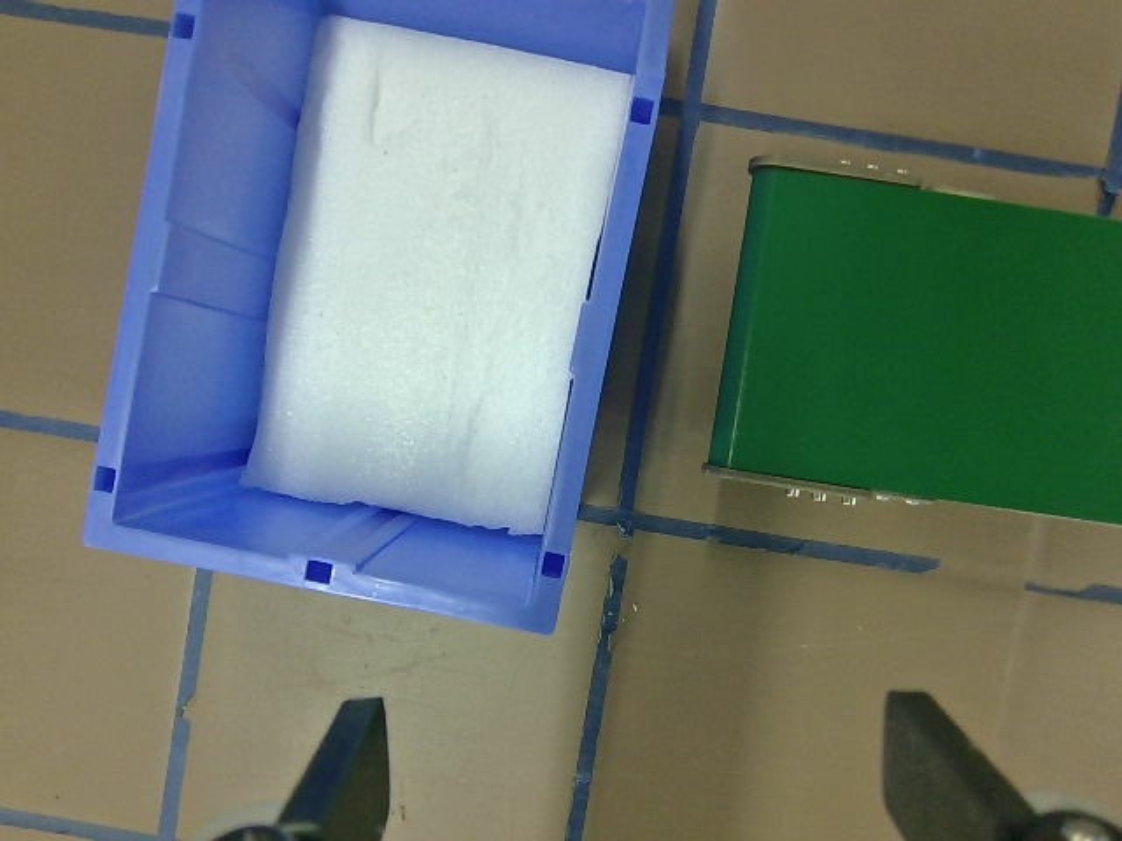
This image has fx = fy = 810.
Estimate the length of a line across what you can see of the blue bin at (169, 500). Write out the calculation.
True size ≈ 20.0 cm
Opposite edges: (136, 229), (614, 318)
Size in pixels = √((614 − 136)² + (318 − 229)²) = 486 px
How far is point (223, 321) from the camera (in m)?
0.40
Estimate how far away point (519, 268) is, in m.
0.44
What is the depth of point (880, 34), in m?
0.46
